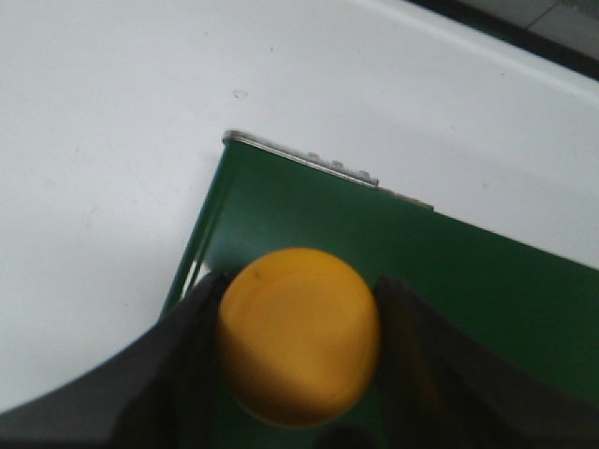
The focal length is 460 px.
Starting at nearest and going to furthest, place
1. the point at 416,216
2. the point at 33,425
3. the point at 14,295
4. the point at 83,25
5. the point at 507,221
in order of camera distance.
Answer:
1. the point at 33,425
2. the point at 416,216
3. the point at 14,295
4. the point at 83,25
5. the point at 507,221

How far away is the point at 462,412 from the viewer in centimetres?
7.3

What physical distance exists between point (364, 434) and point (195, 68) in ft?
0.76

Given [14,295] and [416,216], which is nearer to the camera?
[416,216]

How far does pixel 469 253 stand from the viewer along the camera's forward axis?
23.6 cm

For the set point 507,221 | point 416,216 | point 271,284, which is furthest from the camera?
point 507,221

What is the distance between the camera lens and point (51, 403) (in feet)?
0.22

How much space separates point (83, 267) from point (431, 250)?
193 mm

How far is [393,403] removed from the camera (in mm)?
106

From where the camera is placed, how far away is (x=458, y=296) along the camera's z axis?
230 mm

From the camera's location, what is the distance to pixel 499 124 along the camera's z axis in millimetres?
333

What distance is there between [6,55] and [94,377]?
0.908ft

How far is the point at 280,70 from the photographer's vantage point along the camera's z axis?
309mm

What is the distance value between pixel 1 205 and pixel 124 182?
6.7cm

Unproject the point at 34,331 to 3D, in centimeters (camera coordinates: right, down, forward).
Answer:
(-14.6, 7.0, 25.3)

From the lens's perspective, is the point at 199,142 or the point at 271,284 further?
the point at 199,142

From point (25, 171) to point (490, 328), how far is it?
0.27 meters

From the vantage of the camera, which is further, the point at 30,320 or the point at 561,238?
the point at 561,238

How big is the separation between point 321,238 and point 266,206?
0.03m

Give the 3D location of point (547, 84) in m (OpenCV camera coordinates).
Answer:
(0.186, -0.089, 0.348)

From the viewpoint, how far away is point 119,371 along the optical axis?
7.5 centimetres

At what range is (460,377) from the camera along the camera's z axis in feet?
0.24

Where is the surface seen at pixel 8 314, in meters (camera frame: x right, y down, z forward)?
(-0.159, 0.061, 0.253)
